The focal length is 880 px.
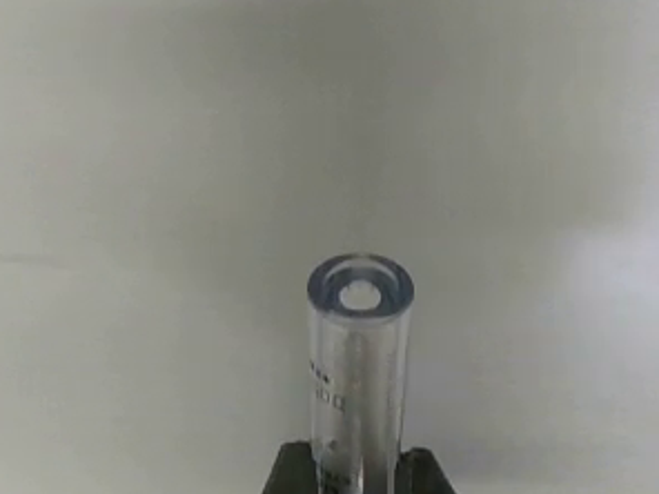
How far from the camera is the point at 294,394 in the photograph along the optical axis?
18.5 cm

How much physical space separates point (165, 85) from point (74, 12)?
1.9 cm

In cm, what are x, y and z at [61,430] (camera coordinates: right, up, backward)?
(-6.3, -4.3, -20.6)

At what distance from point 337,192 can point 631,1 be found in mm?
59

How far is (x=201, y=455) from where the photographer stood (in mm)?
199

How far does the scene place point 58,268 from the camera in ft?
0.605

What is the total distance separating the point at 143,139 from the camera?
166mm

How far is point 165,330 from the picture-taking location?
18.5 centimetres

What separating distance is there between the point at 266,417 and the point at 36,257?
0.191ft

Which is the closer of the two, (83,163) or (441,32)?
(441,32)

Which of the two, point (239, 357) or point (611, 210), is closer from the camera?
point (611, 210)

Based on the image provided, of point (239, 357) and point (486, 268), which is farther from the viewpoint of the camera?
point (239, 357)

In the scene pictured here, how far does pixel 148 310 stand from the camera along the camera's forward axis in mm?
184

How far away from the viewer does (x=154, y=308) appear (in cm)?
18.3

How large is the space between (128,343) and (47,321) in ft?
0.060

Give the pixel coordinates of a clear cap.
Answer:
(359, 374)

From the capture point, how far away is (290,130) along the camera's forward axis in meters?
0.158

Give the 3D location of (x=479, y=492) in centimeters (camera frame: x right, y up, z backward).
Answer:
(3.3, -5.3, -18.5)
